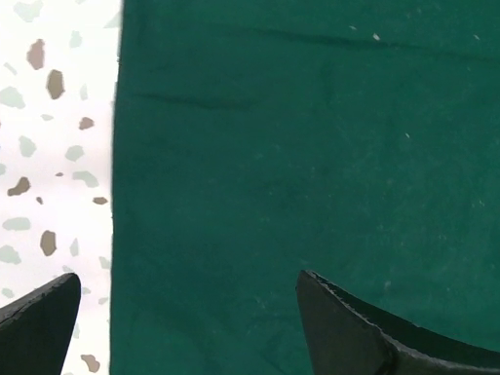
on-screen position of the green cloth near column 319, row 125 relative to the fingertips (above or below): above
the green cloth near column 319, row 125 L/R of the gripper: right
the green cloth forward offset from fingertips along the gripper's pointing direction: 15.8 cm
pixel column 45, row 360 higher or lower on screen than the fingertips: lower
